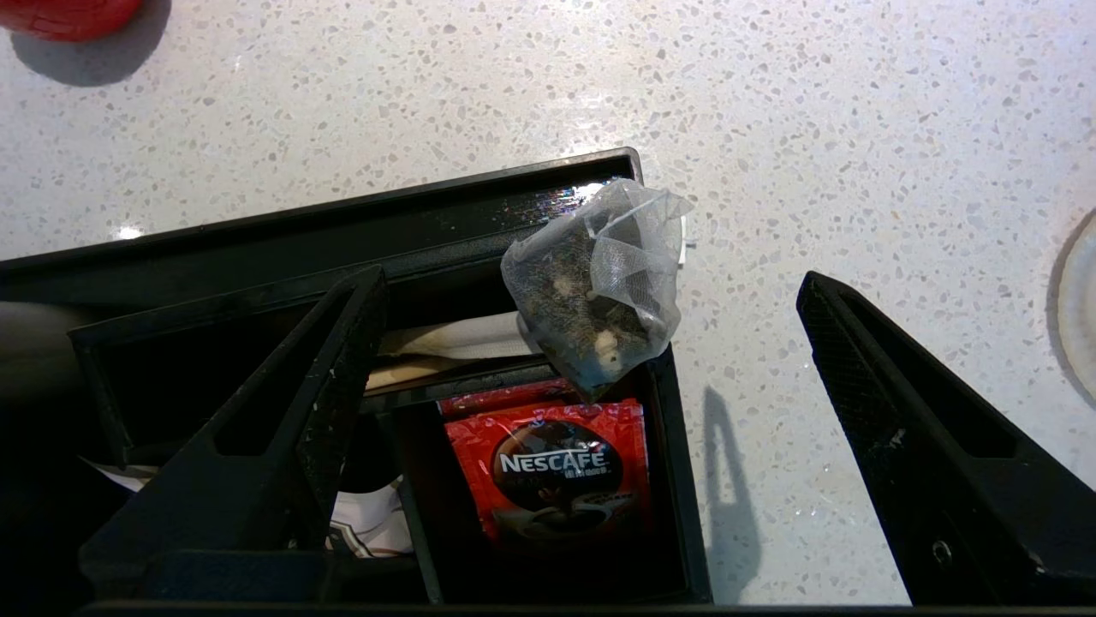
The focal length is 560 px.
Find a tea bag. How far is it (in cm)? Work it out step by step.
Pixel: (599, 287)
Endpoints: (571, 212), (660, 354)
Span in the image = √((660 − 571)² + (354 − 212)²) = 168 px
Physical span ≈ 3.9 cm
Depth = focal length × physical span / span in the image = 560 × 3.9 / 168 = 13.0 cm
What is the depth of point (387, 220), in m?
0.232
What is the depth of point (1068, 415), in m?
0.219
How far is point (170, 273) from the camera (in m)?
0.236
